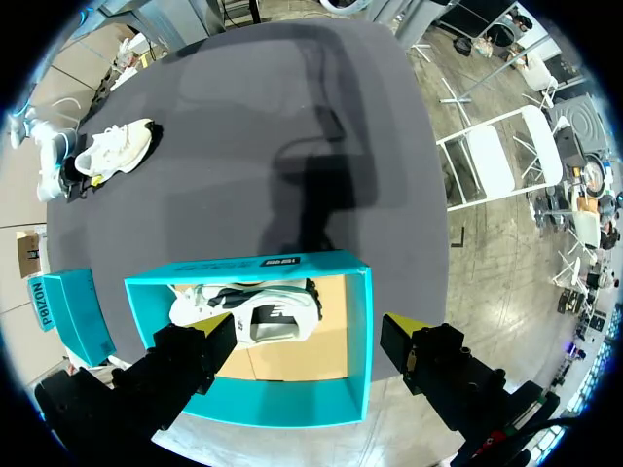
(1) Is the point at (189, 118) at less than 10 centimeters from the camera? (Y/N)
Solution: N
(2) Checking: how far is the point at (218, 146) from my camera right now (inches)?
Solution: approx. 13.8 inches
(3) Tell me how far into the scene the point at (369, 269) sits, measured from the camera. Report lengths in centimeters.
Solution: approx. 22.9 centimeters
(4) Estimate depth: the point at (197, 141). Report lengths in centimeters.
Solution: approx. 34.9 centimeters
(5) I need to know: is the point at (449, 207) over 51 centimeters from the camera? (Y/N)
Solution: Y
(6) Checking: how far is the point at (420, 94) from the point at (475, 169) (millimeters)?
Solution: approx. 1273 millimeters
